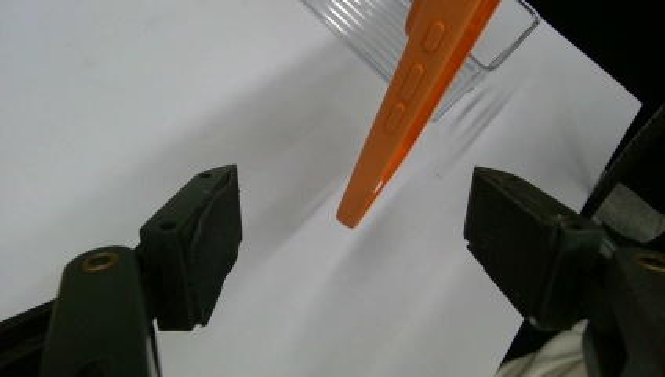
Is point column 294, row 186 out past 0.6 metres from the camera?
No
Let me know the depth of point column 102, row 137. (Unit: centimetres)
Approx. 22.2 centimetres
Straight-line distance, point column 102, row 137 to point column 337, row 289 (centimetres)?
Approx. 18.5 centimetres
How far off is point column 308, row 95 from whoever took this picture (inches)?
Approx. 10.9 inches
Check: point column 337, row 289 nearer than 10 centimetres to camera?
No
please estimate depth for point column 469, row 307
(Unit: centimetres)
Approx. 25.0 centimetres
